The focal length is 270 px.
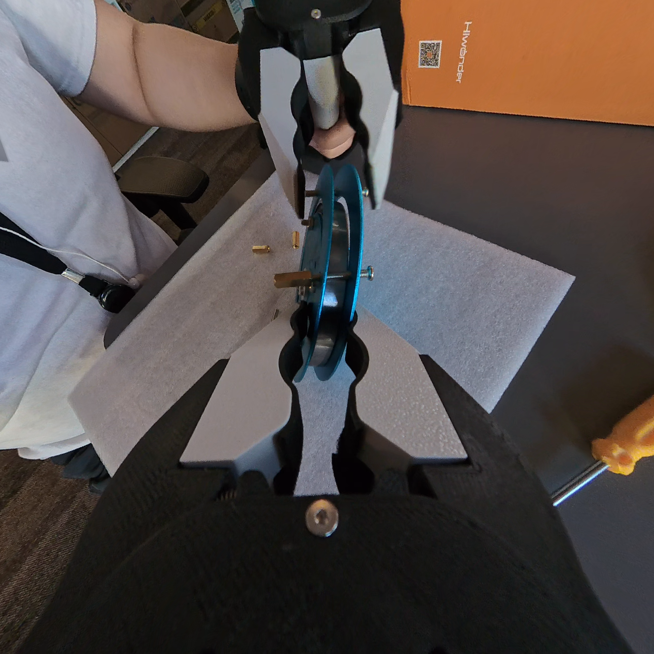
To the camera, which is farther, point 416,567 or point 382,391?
point 382,391

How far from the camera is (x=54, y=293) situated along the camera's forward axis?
0.244 m

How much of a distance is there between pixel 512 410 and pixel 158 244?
0.427 metres

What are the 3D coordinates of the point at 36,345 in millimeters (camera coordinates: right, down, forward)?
(-255, 17, 241)

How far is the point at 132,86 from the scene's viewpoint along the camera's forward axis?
300 millimetres

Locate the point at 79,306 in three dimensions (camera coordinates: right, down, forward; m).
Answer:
(-0.237, -0.019, 0.262)

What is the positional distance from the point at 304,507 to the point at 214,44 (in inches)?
15.95

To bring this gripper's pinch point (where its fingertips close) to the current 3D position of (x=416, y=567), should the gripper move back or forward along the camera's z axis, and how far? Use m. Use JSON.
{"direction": "back", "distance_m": 0.109}

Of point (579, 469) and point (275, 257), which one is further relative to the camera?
point (275, 257)

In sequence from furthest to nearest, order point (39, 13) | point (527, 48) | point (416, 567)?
point (39, 13)
point (527, 48)
point (416, 567)

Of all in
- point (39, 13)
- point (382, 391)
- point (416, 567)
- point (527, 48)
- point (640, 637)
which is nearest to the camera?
point (416, 567)

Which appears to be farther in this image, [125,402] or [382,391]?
[125,402]

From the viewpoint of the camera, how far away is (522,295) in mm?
186

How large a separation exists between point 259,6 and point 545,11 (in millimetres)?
192

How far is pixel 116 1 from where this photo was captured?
153.7 cm

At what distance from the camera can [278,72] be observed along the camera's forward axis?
16.4cm

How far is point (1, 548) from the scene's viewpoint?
3.263 feet

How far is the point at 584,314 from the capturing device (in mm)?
174

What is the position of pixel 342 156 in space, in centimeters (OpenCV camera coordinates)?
(1.5, -16.7, 26.9)

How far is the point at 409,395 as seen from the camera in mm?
80

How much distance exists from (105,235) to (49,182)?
5.6cm

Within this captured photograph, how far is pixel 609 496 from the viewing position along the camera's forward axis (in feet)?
0.459

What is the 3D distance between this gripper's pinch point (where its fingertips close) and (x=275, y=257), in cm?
11.8

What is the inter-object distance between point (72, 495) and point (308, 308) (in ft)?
4.687

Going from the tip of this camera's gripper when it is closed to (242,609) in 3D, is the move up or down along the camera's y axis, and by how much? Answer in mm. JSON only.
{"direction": "down", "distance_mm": 55}

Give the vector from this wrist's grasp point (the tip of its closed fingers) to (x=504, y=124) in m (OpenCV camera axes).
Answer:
(0.162, -0.170, 0.095)

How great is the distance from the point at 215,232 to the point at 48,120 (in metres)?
0.152
